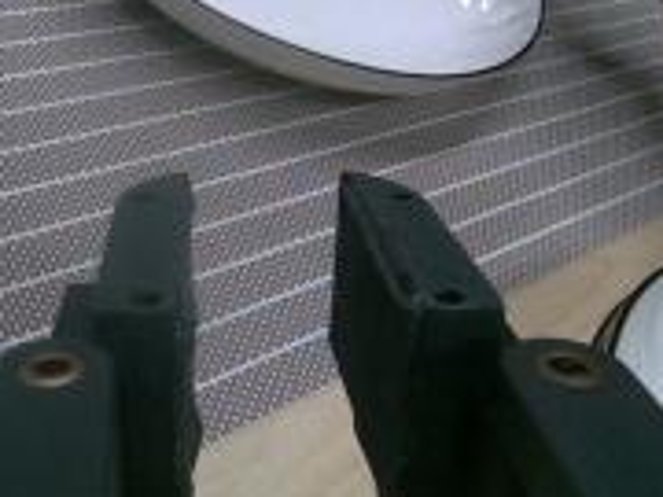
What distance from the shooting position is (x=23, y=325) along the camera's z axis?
6.73 inches

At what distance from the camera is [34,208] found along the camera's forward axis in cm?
18.9

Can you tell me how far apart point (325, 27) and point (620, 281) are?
128 millimetres

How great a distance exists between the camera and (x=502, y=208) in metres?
0.271

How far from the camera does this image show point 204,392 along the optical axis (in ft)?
0.602

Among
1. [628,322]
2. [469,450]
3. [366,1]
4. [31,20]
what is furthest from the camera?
[366,1]

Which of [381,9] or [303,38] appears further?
[381,9]

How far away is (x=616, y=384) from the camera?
7.3 centimetres

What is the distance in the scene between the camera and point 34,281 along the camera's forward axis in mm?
178

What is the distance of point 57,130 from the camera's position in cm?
20.6

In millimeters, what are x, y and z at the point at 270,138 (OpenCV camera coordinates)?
(-19, -34, 242)

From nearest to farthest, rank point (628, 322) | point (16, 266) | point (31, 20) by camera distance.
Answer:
point (16, 266), point (628, 322), point (31, 20)

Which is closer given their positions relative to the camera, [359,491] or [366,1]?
[359,491]

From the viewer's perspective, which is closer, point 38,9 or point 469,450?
point 469,450

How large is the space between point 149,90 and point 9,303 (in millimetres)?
86

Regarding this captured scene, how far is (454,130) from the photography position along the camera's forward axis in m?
0.286

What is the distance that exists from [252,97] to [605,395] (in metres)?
0.194

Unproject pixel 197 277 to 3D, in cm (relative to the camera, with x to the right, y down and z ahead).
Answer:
(-3.4, 0.7, 20.1)

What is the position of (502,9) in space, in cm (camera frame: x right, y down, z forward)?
(6.2, -8.9, 30.5)

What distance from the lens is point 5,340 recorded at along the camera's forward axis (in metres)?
0.167

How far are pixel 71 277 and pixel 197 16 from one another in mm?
87

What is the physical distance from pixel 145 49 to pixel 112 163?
2.00 inches

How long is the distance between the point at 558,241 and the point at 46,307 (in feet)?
0.555
